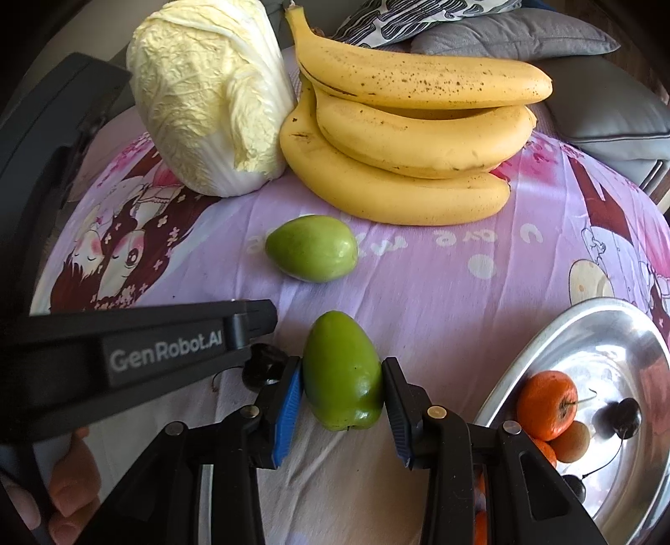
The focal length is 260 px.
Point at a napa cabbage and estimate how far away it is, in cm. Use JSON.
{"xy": [209, 97], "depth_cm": 9.3}
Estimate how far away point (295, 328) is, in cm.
14.5
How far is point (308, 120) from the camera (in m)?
0.140
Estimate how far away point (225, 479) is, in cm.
4.8
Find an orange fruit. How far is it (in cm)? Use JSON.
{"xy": [543, 402], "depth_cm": 8.5}
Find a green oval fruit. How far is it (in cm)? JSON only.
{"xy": [341, 372], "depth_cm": 9.8}
